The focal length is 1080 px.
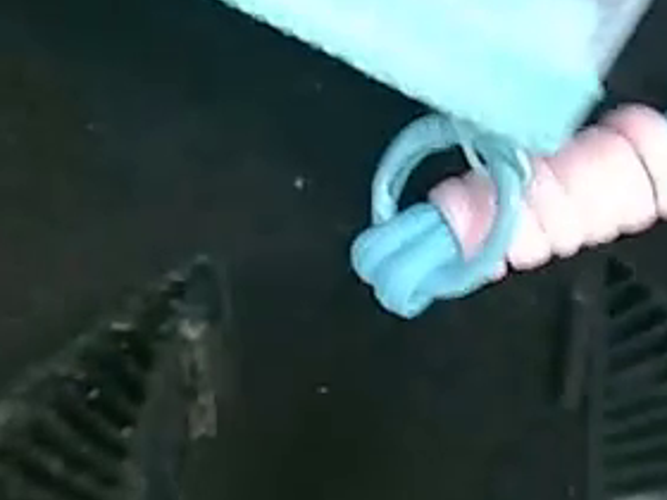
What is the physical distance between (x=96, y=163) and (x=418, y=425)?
6.3 cm

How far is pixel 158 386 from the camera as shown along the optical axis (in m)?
0.110

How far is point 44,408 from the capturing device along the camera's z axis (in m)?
0.103

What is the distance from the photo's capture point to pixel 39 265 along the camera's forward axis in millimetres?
145

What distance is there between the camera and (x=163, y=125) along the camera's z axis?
13.9cm

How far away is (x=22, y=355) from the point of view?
15.0 centimetres

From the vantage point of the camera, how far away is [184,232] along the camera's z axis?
14.6 centimetres

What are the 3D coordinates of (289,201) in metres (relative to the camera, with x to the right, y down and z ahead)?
(-0.006, -0.007, 0.147)

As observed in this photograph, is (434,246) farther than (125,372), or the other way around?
(434,246)

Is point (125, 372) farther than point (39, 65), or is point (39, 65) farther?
point (39, 65)

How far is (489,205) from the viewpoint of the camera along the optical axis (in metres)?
0.137

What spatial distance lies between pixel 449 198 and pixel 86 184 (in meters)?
0.047

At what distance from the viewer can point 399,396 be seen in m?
0.163

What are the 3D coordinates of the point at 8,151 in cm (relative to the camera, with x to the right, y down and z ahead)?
(-4.2, -1.3, 13.7)

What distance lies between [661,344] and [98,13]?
0.250 ft

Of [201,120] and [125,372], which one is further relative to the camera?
[201,120]

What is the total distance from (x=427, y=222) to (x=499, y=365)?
34 millimetres

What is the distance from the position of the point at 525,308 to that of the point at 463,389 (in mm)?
16

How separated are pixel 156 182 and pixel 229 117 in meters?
0.013

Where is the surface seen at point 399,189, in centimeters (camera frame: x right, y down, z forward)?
(0.9, -0.8, 14.7)

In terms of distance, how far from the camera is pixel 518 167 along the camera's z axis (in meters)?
0.134
